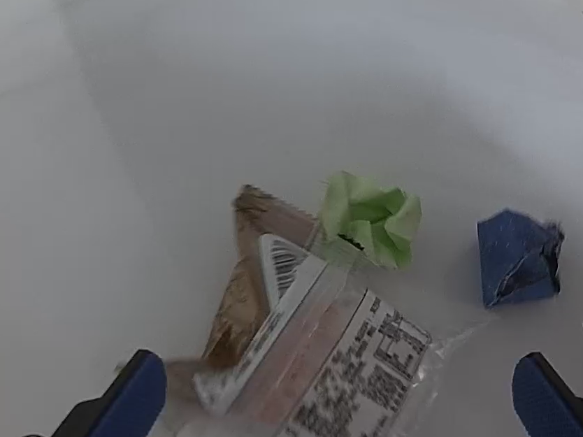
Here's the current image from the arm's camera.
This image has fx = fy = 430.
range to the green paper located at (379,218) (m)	0.161
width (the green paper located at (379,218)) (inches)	1.0
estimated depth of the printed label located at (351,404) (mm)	116
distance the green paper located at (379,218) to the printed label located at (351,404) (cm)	7.2
